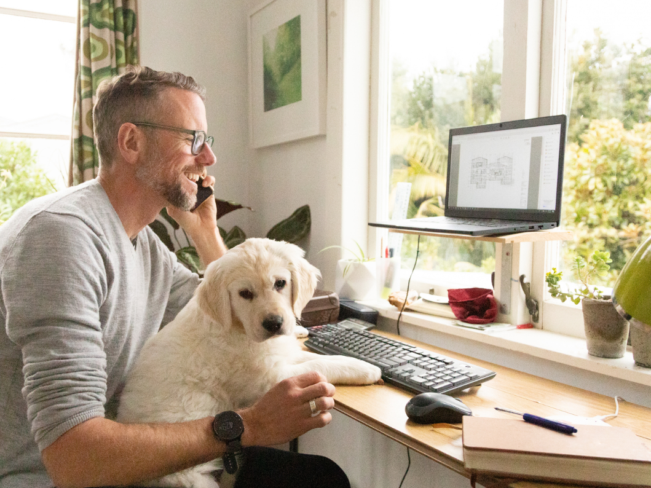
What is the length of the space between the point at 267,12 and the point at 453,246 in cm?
164

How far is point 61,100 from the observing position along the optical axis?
2857 mm

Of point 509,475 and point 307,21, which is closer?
point 509,475

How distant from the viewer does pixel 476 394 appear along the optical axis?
139 centimetres

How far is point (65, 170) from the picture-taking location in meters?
2.82

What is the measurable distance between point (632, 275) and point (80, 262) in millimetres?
934

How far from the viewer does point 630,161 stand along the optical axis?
1.65 meters

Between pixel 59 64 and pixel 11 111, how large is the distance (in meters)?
0.36

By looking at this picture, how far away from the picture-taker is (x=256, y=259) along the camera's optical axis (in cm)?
140

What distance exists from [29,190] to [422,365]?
7.40 feet

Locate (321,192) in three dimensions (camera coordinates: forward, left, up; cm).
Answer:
(266, 2, 24)

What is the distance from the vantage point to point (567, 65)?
1.80 meters

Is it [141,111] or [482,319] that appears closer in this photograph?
[141,111]

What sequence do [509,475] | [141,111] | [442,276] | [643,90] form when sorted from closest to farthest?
[509,475]
[141,111]
[643,90]
[442,276]

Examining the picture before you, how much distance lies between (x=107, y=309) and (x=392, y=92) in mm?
1737

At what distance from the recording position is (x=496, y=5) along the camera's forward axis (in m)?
2.02

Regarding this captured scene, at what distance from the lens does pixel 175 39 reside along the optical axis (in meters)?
3.00

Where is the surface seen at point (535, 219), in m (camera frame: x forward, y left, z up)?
(1.65, -0.59, 0.07)

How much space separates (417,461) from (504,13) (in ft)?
5.00

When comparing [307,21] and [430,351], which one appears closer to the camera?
[430,351]

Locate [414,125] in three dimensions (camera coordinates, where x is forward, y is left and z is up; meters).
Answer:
(2.37, -0.37, 0.50)

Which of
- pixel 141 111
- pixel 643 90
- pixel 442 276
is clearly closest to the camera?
pixel 141 111

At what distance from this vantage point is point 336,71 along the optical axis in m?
2.45
